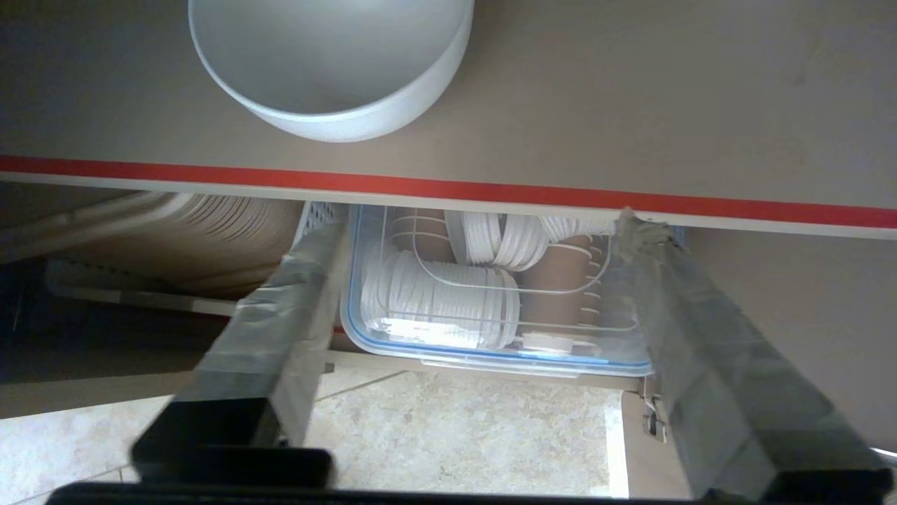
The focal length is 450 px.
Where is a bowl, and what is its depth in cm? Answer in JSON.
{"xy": [338, 67], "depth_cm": 22.7}
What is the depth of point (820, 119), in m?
0.221
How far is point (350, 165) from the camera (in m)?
0.234
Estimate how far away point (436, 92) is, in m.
0.196
